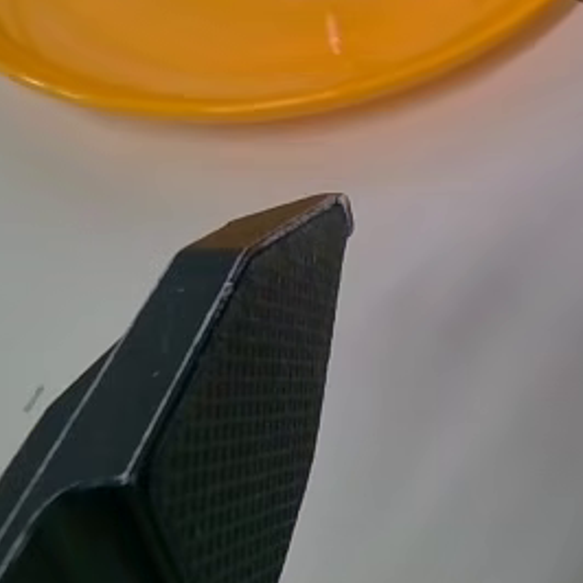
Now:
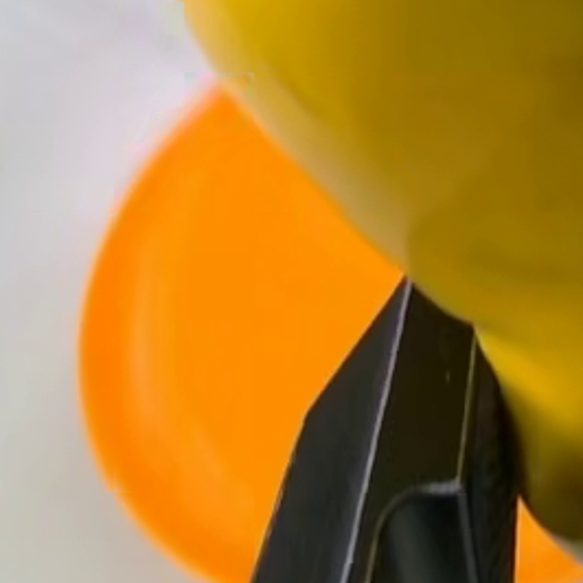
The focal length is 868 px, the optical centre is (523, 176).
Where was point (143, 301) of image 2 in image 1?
out of view
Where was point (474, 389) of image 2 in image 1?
on the gripper
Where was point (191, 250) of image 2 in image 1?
out of view
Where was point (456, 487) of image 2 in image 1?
on the gripper
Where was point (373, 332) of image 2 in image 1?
on the gripper
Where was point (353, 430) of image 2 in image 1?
on the gripper
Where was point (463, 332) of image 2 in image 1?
on the gripper
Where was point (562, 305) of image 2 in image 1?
out of view
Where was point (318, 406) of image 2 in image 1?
on the gripper
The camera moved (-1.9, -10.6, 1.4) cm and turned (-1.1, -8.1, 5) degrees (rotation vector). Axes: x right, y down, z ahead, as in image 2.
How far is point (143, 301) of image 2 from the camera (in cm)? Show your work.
Match in image 1: out of view, so can't triangulate
Depth by eye ≈ 25.9 cm
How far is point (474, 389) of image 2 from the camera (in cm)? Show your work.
Match in image 1: it moves with the camera, so can't triangulate
Depth by eye ≈ 6.2 cm
